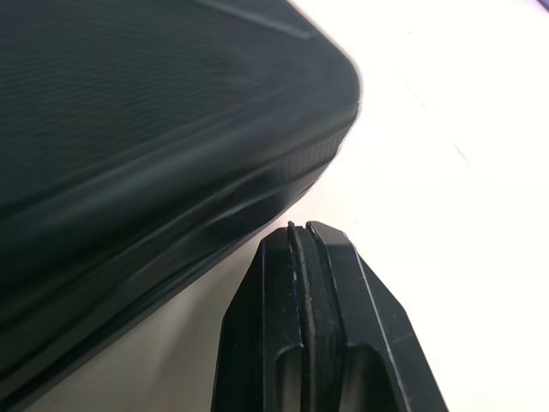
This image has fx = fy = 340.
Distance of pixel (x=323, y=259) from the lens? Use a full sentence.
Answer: The depth of pixel (x=323, y=259) is 2.7 inches.
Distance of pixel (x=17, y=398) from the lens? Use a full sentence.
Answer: The depth of pixel (x=17, y=398) is 2.5 inches.
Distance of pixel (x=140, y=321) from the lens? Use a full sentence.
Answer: The depth of pixel (x=140, y=321) is 3.3 inches.
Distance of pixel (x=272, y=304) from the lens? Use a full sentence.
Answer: The depth of pixel (x=272, y=304) is 2.4 inches.
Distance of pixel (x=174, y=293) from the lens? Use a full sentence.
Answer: The depth of pixel (x=174, y=293) is 3.4 inches.
